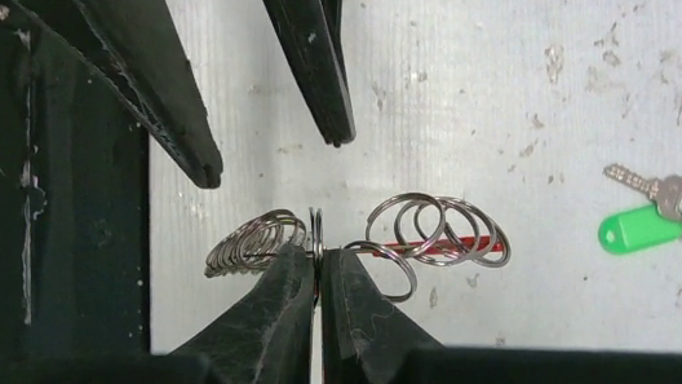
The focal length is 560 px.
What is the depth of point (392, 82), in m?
0.31
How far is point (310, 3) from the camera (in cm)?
11.5
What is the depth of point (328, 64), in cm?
12.4
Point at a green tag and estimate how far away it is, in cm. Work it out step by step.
Position in the image: (634, 229)
Opposite edges: (600, 239), (668, 220)
Apparent span = √((668 − 600)² + (239 − 220)²) = 71 px
Actual span ≈ 4.0 cm
Depth = focal length × actual span / apparent span = 560 × 4.0 / 71 = 31.5 cm
